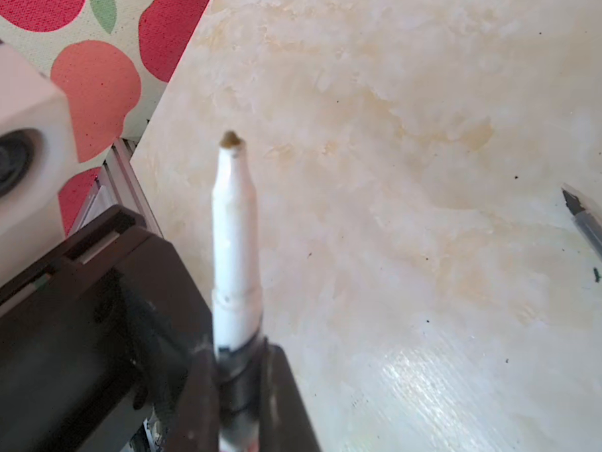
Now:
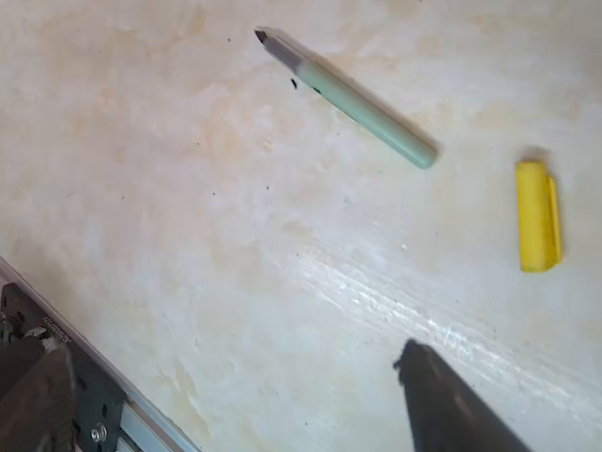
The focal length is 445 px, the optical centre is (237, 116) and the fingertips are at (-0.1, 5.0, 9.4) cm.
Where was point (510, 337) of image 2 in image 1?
out of view
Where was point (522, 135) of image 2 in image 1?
out of view
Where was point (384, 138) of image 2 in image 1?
out of view
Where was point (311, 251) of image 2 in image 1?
out of view
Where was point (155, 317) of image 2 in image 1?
[303, 390]
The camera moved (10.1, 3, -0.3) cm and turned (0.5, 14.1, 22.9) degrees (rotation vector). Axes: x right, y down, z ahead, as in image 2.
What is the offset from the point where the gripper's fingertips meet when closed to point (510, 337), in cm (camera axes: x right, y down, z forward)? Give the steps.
Match in image 1: out of view, so can't triangulate
Depth by eye ≈ 19.5 cm
Right of the camera ≈ 12.0 cm
Down from the camera ≈ 9.1 cm
From the fingertips = (right, down, depth) − fingertips = (12.0, 9.1, 19.5) − (-0.1, 5.0, 9.4) = (12.1, 4.1, 10.1) cm
Between the fingers? no
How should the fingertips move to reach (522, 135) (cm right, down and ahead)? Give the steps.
Match in image 1: out of view, so can't triangulate
Depth by eye ≈ 19.1 cm
Right of the camera = (x − centre x) × depth ÷ focal length = (522 − 237) × 19.1 ÷ 445 = 12.2 cm
Down from the camera = (y − centre y) × depth ÷ focal length = (135 − 116) × 19.1 ÷ 445 = 0.8 cm
From the fingertips = (right, down, depth) − fingertips = (12.2, 0.8, 19.1) − (-0.1, 5.0, 9.4) = (12.3, -4.2, 9.7) cm
Between the fingers? no
